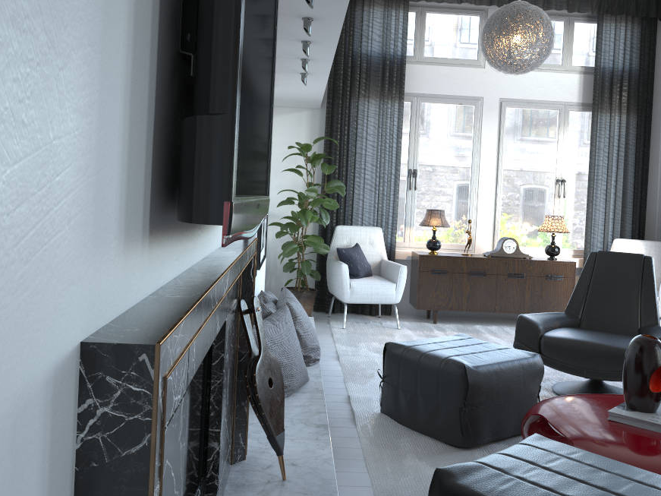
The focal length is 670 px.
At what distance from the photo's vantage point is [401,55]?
241 inches

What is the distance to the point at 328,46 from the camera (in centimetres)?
360

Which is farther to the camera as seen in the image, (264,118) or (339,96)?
(339,96)

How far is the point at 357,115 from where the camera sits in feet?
20.2

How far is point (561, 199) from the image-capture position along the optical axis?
21.0 ft

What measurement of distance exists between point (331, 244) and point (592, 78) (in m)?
2.96

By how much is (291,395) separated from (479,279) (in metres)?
3.18

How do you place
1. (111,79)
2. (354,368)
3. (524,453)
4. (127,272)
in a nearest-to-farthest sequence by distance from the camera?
(111,79)
(127,272)
(524,453)
(354,368)

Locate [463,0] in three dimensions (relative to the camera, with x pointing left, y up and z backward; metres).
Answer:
(-1.21, 2.25, -6.00)

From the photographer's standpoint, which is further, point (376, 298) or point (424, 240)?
point (424, 240)

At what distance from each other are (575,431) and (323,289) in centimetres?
393

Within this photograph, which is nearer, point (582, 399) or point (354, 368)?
point (582, 399)

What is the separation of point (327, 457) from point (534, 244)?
4.54 metres

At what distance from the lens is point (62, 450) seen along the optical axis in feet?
2.13

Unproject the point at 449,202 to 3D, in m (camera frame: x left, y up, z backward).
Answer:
(-1.13, 0.43, -6.38)

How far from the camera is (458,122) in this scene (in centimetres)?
633

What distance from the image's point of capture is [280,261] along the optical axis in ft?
20.7

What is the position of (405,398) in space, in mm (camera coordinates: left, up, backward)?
(-355, -708, -3228)

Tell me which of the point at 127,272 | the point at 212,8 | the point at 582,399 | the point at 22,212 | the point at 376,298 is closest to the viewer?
the point at 22,212

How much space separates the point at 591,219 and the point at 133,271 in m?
6.05

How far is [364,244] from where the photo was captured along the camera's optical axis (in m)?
6.06

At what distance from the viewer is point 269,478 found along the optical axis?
2.23 meters

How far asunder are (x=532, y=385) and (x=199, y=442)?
6.38 ft
